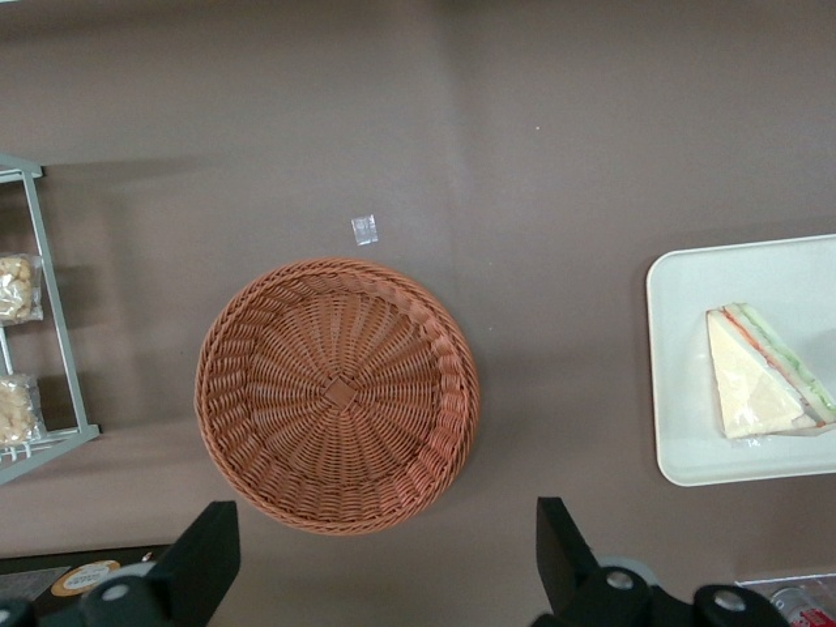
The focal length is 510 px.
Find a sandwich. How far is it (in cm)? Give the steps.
Pixel: (771, 392)
Opposite edges: (764, 318), (781, 432)
Span in pixels = sqrt((781 - 764)^2 + (432 - 318)^2) = 115 px
Physical span ≈ 12.7 cm
Depth = focal length * physical span / span in pixels = 510 * 12.7 / 115 = 56.3 cm
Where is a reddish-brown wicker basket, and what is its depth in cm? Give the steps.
Pixel: (337, 392)
Opposite edges: (196, 396), (478, 396)
Span in pixels = 478 - 196 = 282 px
Physical span ≈ 29.3 cm
Depth = focal length * physical span / span in pixels = 510 * 29.3 / 282 = 53.0 cm
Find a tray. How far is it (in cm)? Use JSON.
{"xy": [785, 277], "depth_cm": 54.9}
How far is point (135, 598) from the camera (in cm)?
9.8
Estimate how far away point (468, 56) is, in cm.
54.1
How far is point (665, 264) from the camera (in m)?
0.551
